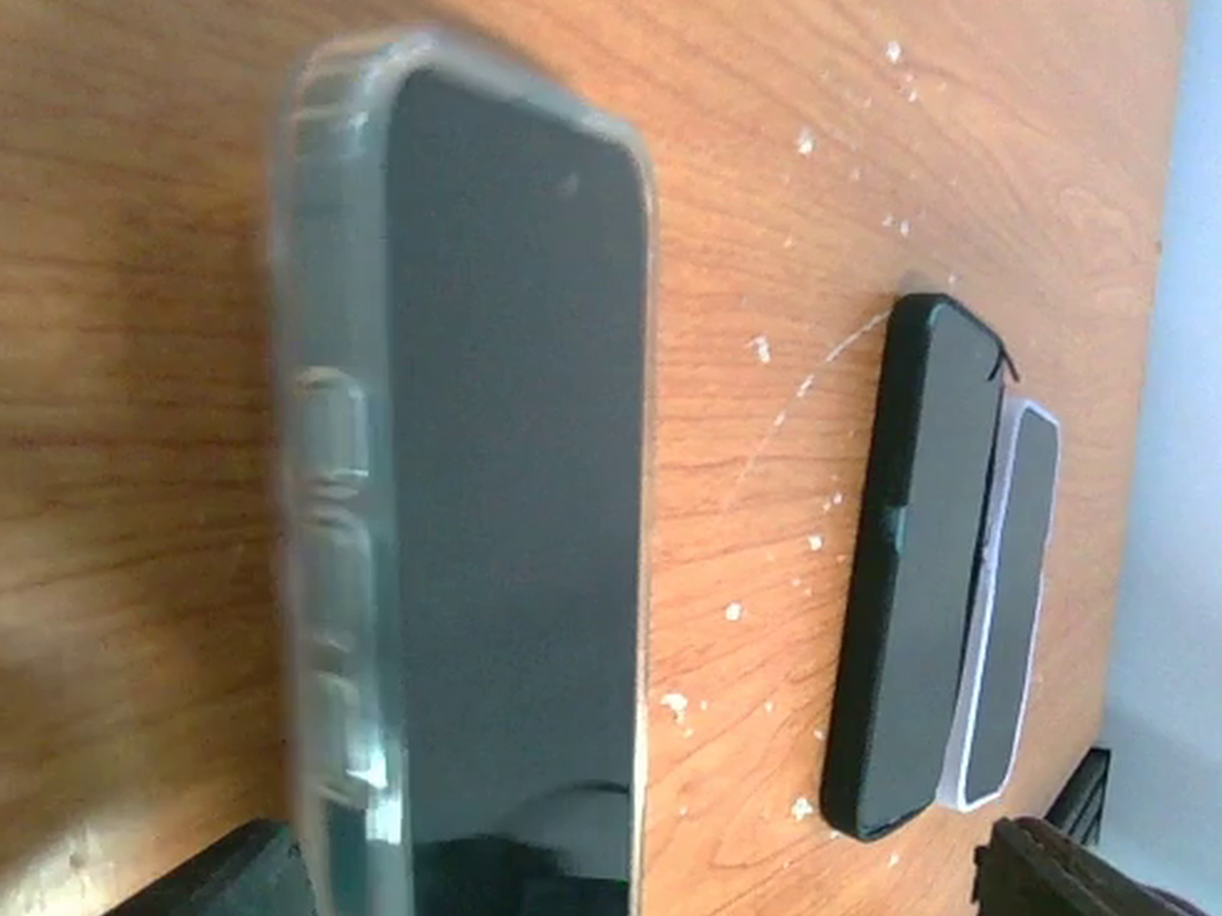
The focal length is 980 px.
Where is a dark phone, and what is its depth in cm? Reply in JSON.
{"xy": [939, 401], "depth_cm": 26.6}
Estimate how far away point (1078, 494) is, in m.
0.511
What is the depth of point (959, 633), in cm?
31.0
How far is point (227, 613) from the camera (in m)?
0.108
